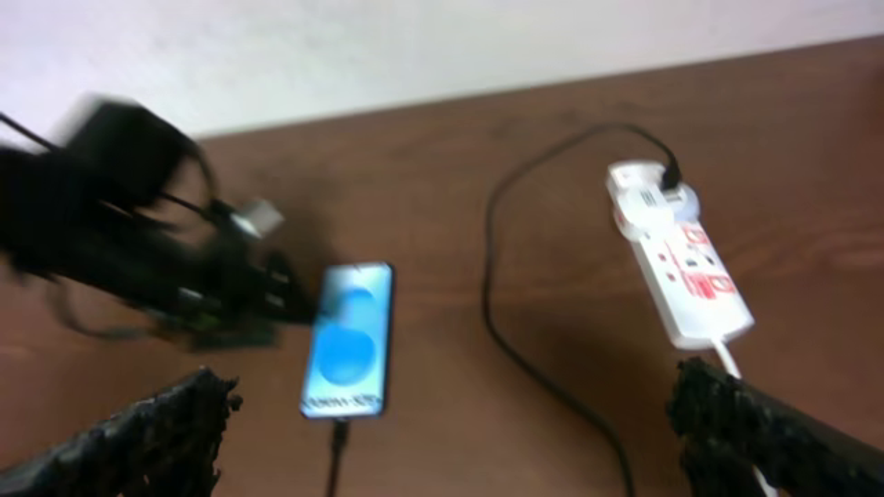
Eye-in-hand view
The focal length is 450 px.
What depth does the camera see the phone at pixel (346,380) at, in m? Tell me briefly.
Estimated at 0.407 m.

For alignment with the phone, would you move the gripper left or right? Tell me briefly.
Going by the photo, left.

